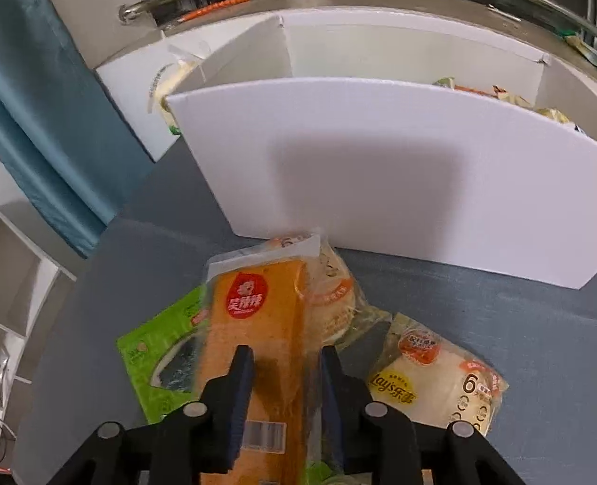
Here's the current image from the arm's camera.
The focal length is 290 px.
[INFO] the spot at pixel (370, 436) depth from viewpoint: 0.064m
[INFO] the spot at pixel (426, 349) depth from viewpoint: 0.133m
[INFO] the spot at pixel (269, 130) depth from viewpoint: 0.139m
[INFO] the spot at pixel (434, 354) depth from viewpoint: 0.130m
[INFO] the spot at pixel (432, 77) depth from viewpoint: 0.251m
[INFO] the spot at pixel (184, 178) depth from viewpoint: 0.275m
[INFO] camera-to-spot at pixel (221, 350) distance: 0.128m
